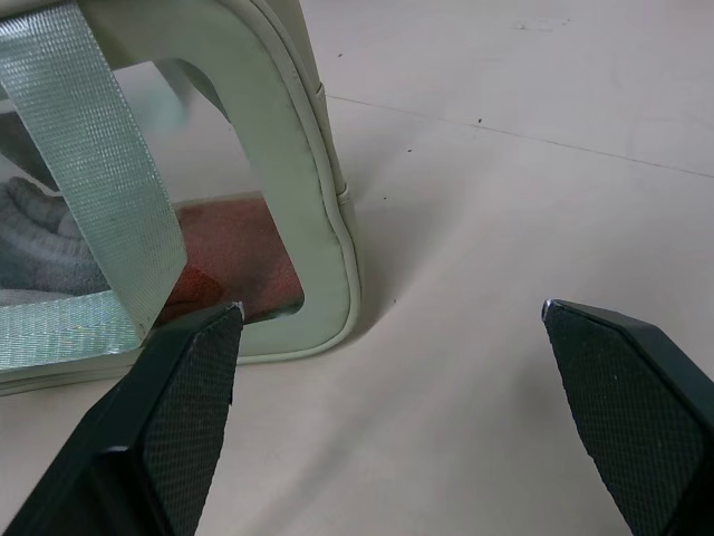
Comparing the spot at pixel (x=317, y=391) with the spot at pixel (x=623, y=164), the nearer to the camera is the spot at pixel (x=317, y=391).
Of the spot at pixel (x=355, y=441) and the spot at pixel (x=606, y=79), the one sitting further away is the spot at pixel (x=606, y=79).
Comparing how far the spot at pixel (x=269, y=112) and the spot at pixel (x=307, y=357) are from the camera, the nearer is the spot at pixel (x=269, y=112).
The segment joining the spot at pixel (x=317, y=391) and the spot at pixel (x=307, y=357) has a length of 1.7 cm.
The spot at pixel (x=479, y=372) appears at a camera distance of 16.8 cm.
